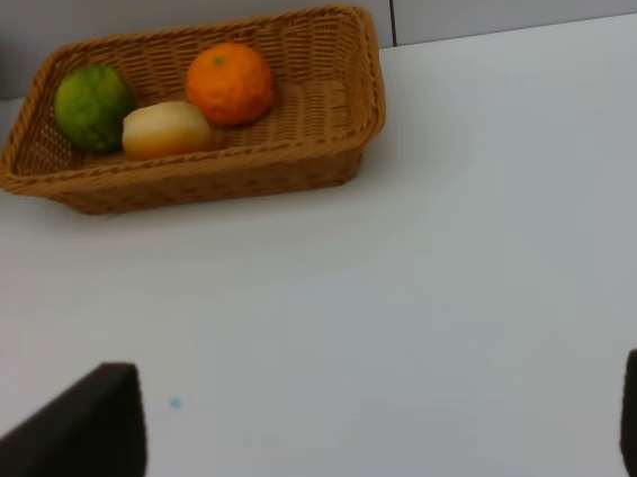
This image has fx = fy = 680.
- To center the gripper on the tan basket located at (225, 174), go left or right?
- Left.
- How much do the fingers need to go left or right to get in line with the peach-like fruit?
- Left 14.7 cm.
- By how much should the gripper move forward to bring its tips level with the peach-like fruit?
- Around 39.3 cm.
- What is the remaining forward travel for the fingers to reach the tan basket?
- Around 38.5 cm.
